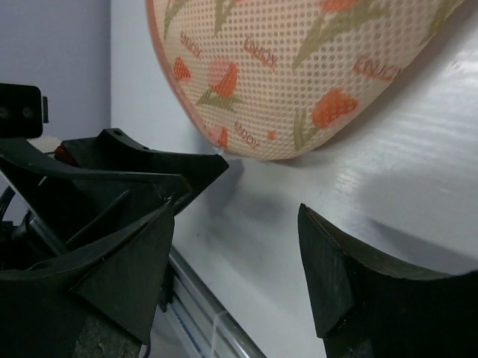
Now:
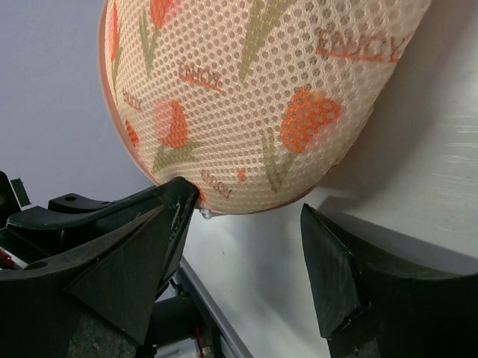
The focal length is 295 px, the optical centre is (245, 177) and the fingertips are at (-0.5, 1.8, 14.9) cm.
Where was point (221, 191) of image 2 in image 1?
[249, 142]
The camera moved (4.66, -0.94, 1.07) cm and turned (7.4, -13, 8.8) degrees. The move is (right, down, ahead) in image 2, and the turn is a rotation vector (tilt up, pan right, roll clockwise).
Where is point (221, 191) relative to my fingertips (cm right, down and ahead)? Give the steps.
Same point in image 1: (249, 142)
Lens distortion: small
Without the rotation = (249, 142) rotated by (-7.4, 13, -8.8) degrees = (314, 174)
Disparity in x = 314 - 221 = 93 px
Pixels from centre = 314 - 245 = 69 px
Depth = (focal length * move right - pixels from centre * move ahead) / disparity = (295 * 4.66 - 69 * 1.07) / 93 = (1374.7 - 73.83) / 93 = 1300.87 / 93 = 14.0 cm
Right of the camera = (x - centre x) * depth / focal length = (221 - 245) * 14.0 / 295 = -1.1 cm
Down from the camera = (y - centre y) * depth / focal length = (191 - 177) * 14.0 / 295 = 0.7 cm
Offset = (right, down, depth) - fingertips = (-1.1, 0.7, 14.0) - (-0.5, 1.8, 14.9) = (-0.6, -1.1, -0.9) cm
Between the fingers? maybe
